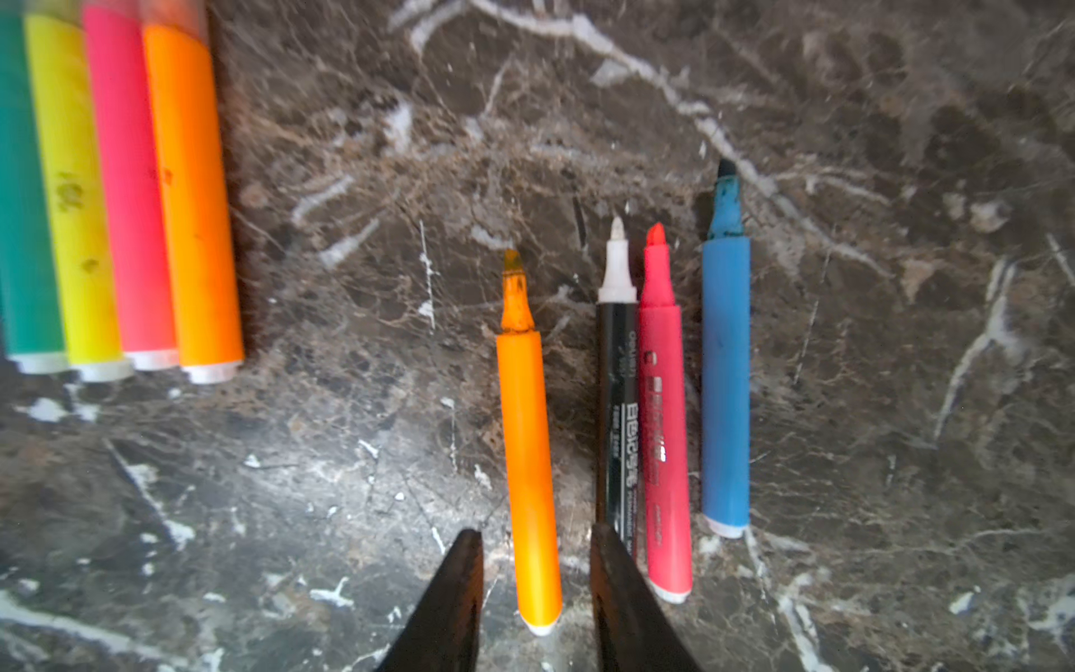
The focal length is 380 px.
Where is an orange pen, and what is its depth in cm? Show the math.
Position in the image: (524, 411)
Opposite edges: (505, 444), (549, 441)
Span in the image = √((549 - 505)² + (444 - 441)²) = 44 px
Actual span ≈ 1.4 cm
Distance = focal length × actual span / span in the image = 380 × 1.4 / 44 = 12.1 cm
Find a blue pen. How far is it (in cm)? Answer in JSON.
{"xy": [725, 250], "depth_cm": 12.6}
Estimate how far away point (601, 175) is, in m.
0.134
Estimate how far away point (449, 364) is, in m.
0.134
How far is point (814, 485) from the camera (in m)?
0.148
